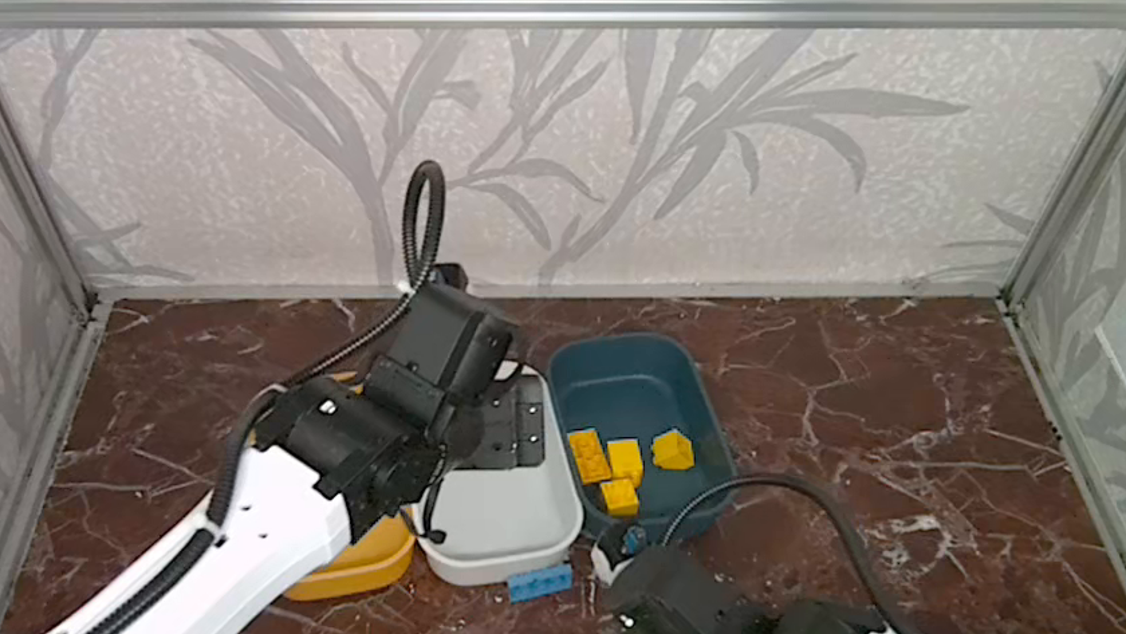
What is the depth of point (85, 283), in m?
1.242
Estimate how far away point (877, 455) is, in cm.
107.8
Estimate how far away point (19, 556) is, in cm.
101.5
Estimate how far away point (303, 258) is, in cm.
123.3
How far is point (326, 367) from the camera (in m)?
0.588
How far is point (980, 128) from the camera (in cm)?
109.9
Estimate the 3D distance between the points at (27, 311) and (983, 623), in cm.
110.1
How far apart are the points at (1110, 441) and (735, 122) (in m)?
0.555
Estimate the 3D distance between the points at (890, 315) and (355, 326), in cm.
65.7
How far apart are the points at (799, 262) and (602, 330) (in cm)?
27.7
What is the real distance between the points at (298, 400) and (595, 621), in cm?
50.8
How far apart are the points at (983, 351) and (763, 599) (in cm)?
45.6
